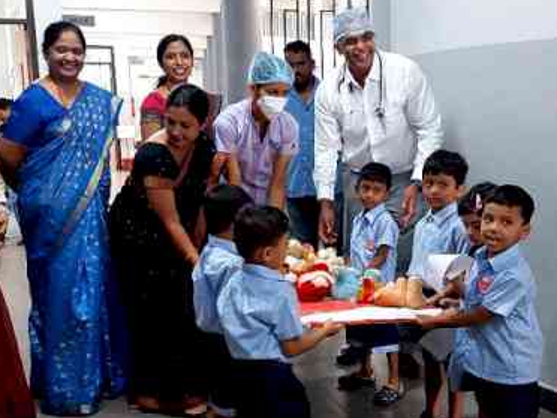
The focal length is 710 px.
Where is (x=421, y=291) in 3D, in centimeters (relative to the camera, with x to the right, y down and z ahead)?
(43, 25, 211)

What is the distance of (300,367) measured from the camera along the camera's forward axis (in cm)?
326

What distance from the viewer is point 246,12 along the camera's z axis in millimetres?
7357

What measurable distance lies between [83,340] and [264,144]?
40.9 inches

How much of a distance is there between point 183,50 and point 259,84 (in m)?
0.58

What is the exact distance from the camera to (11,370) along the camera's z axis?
2518 mm

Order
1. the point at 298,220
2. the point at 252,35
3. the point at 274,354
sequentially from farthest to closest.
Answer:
the point at 252,35, the point at 298,220, the point at 274,354

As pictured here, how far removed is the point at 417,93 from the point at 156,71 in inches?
476

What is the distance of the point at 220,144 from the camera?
9.75 ft

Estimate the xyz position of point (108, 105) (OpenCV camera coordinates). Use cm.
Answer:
(-64, -39, 275)

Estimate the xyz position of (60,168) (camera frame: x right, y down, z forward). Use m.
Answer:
(-0.78, -0.15, 2.65)

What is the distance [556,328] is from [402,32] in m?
1.65

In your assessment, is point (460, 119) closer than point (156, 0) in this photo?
Yes

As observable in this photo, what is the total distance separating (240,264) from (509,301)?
2.47 feet

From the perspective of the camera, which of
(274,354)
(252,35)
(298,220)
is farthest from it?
(252,35)

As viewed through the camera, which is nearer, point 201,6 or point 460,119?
point 460,119

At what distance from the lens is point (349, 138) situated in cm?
298

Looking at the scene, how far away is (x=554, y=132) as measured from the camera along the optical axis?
2485mm

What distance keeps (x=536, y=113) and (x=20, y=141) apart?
1871 mm

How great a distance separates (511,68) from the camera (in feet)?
8.68

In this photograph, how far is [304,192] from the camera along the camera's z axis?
3.40m

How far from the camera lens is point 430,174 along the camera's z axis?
7.95 ft

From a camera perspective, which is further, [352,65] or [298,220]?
[298,220]
